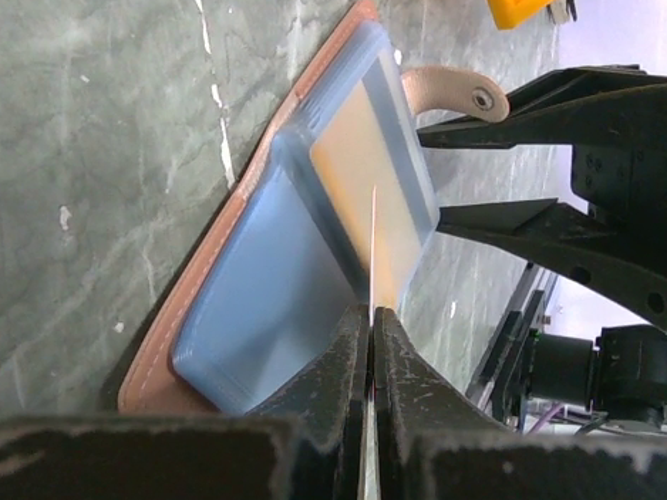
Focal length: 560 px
Input: how far away is point (563,392) from the camera in this shot
Answer in inches. Return JSON.
Output: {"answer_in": 19.4}
Input: Can you measure point (228,165) to point (532,149)? Answer in inches. Return JSON.
Output: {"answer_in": 17.3}
Input: Camera-to-point (532,149) range? Answer in inches. Return JSON.
Output: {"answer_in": 20.5}
